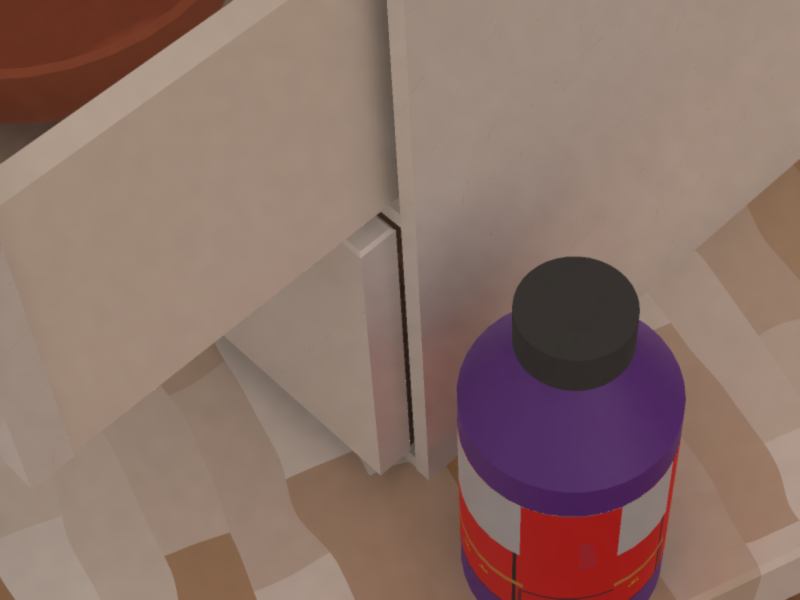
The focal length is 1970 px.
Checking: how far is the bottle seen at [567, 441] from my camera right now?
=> around 472 millimetres
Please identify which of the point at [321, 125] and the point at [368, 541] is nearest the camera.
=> the point at [321, 125]
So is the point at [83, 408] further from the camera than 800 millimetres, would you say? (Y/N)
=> N
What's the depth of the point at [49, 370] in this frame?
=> around 418 millimetres
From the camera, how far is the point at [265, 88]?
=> around 413 millimetres
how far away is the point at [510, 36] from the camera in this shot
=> around 454 millimetres
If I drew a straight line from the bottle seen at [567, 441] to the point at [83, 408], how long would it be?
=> around 116 millimetres
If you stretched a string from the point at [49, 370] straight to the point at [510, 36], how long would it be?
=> around 131 millimetres
